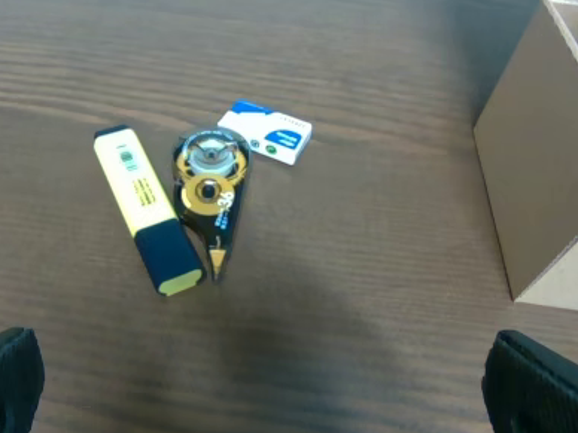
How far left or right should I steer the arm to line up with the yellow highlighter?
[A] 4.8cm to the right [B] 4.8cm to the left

B

